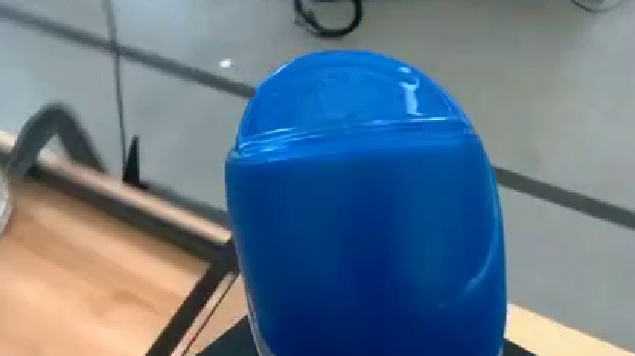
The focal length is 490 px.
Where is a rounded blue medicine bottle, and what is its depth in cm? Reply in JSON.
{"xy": [363, 253], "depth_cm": 6.8}
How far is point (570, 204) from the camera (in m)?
1.60
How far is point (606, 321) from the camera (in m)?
1.36
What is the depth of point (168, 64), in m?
2.07
